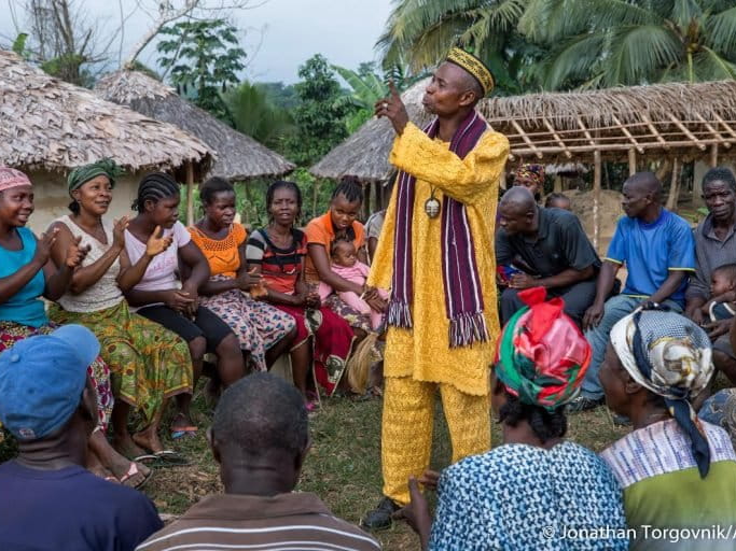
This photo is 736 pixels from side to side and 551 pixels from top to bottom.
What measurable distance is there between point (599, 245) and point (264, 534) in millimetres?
15044

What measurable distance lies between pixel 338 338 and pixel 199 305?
1116mm

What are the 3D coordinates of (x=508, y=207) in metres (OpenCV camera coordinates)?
(0.94, -0.46, 5.32)

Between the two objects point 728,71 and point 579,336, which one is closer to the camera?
point 579,336

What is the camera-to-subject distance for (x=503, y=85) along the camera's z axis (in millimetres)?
22643

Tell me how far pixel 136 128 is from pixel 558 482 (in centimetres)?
764

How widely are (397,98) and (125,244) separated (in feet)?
7.35

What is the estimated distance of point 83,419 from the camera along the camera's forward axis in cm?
226

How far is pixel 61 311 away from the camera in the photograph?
15.2 feet

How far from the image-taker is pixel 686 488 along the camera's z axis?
7.38ft

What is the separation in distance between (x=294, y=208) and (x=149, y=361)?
1618 millimetres

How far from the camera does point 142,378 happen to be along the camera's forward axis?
15.2 feet

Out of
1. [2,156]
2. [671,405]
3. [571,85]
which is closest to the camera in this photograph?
[671,405]

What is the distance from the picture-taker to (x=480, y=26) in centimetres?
2182

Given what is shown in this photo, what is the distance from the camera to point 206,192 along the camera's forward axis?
5.54 metres

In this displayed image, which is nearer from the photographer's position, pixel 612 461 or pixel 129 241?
pixel 612 461

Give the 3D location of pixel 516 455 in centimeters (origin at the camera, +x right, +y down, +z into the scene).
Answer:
(40, 48, 213)

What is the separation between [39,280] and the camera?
4283mm

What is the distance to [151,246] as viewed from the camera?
4606 mm

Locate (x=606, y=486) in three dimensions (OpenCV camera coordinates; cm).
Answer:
(64, 57, 214)

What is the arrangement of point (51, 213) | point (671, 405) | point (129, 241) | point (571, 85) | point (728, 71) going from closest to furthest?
point (671, 405) < point (129, 241) < point (51, 213) < point (728, 71) < point (571, 85)

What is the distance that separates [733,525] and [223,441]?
57.4 inches
